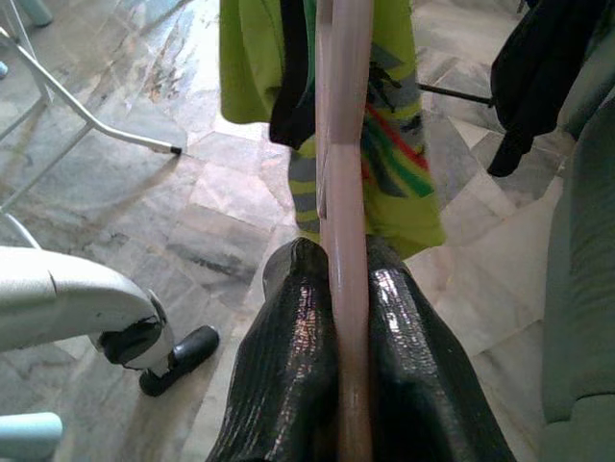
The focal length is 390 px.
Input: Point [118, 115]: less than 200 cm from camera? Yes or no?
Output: Yes.
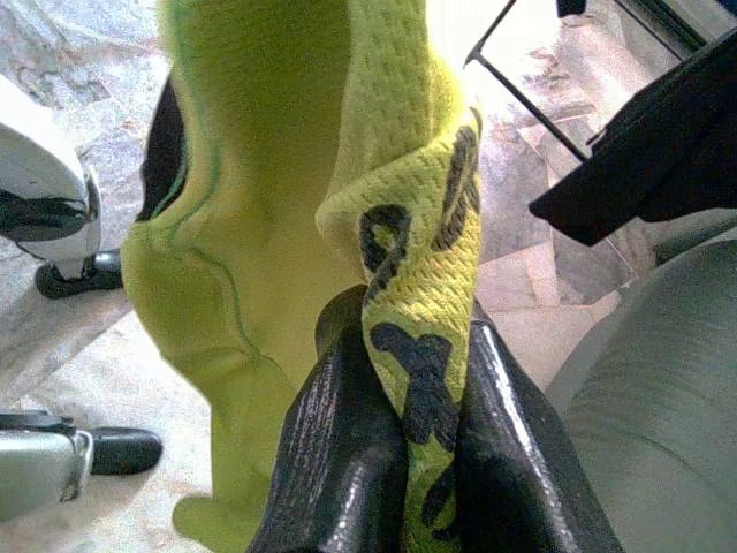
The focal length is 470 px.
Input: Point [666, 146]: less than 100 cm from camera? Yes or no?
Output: Yes.
